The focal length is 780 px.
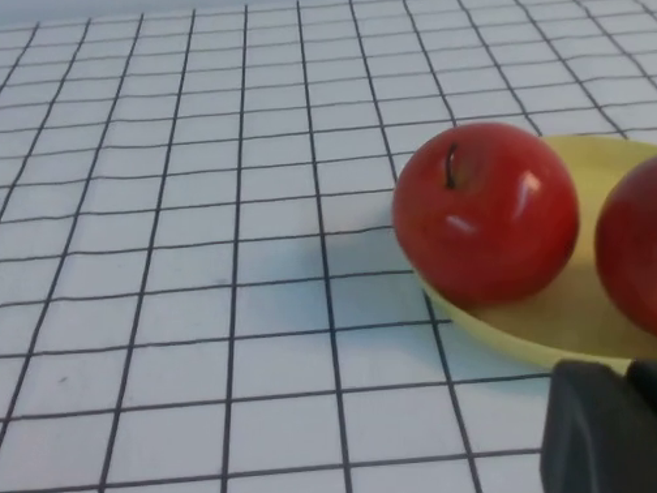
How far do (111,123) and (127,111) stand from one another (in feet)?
0.063

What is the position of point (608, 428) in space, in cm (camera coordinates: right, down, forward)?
(3.1, 2.0, 8.9)

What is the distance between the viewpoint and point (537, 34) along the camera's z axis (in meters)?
0.626

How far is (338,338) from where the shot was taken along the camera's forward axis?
369mm

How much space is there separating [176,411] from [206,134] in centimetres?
25.1

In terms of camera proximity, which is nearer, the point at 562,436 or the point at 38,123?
the point at 562,436

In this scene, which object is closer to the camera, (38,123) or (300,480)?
(300,480)

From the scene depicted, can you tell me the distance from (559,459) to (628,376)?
0.049 ft

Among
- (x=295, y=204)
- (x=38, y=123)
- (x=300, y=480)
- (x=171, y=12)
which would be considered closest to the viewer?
(x=300, y=480)

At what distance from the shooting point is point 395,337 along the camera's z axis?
1.200 ft

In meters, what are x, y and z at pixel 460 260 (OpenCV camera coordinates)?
(0.056, 0.006, 0.338)

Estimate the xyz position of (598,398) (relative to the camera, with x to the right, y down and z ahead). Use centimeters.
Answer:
(3.3, 1.8, 9.6)

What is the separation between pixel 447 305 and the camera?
352mm

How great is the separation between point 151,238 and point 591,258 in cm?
23.7

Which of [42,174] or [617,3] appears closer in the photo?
[42,174]

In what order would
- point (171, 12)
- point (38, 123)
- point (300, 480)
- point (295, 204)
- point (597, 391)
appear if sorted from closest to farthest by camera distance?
1. point (597, 391)
2. point (300, 480)
3. point (295, 204)
4. point (38, 123)
5. point (171, 12)

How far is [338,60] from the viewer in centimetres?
62.7

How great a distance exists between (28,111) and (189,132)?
0.460 ft

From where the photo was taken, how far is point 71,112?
0.587 meters

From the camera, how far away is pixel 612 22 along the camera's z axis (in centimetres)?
62.3

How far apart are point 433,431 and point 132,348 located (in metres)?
0.150

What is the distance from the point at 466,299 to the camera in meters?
0.356

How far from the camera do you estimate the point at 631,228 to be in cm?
32.4
